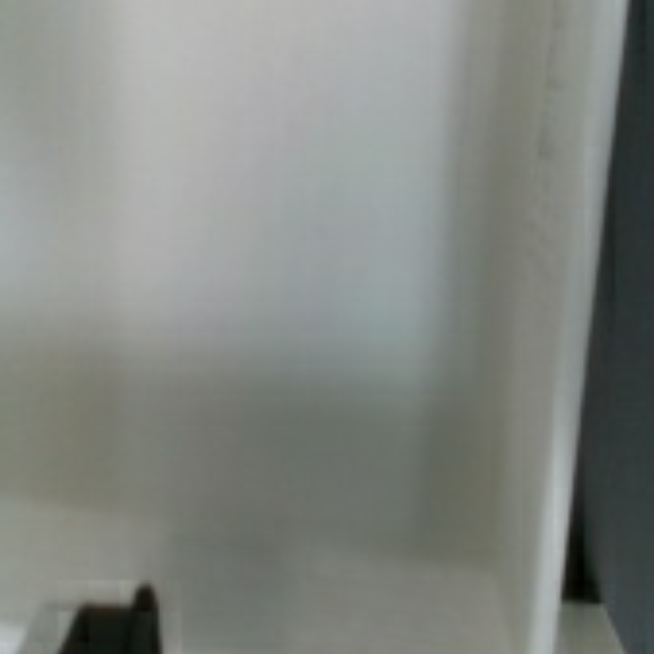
Query: Pixel column 605, row 71: more than 0.12 m from the lens or not? Reply YES or NO.
Result: YES
Query: Between pixel column 624, row 176 and pixel column 563, row 168, what's the distance?
Result: 0.023 m
Query: Give me the depth of pixel column 624, row 176.
Result: 0.204 m
Query: Distance of pixel column 624, row 268 from the lens?
Result: 0.208 m
Query: What's the depth of pixel column 563, row 168 in this frame?
Result: 0.200 m
Query: How far into the scene is pixel column 563, row 237, counting from the camera?
Result: 0.203 m
